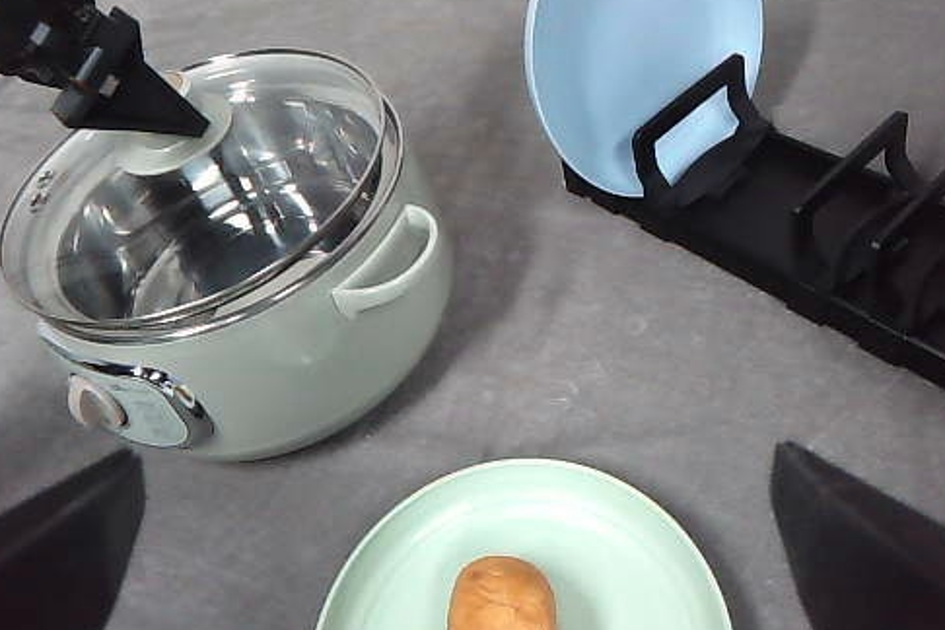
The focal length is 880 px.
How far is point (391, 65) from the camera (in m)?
0.83
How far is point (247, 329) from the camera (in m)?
0.45
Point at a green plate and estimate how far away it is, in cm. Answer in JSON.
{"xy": [642, 611], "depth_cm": 42.7}
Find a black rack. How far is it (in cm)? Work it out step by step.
Pixel: (932, 306)
Edge pixels: (808, 317), (905, 140)
Size in the image = sqrt((905 - 808)**2 + (317 - 140)**2) = 202 px
Physical size ~ 12.3 cm
Depth = focal length * physical size / size in the image = 880 * 12.3 / 202 = 53.6 cm
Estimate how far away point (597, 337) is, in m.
0.56
